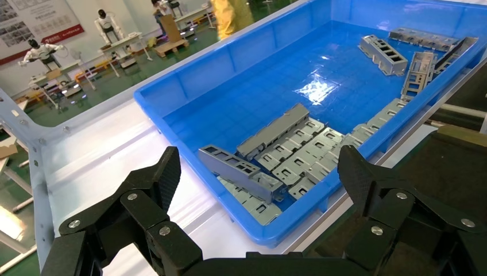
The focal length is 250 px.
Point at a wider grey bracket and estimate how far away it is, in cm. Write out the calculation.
Location: (376, 48)
Edges: (375, 63), (391, 47)
Size in pixels = sqrt((391 - 375)**2 + (63 - 47)**2) = 23 px
True size ~ 4.1 cm
Depth = focal length * true size / size in pixels = 250 * 4.1 / 23 = 44.6 cm
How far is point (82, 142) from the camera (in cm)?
49.5
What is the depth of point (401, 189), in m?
0.106
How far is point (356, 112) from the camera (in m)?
0.399
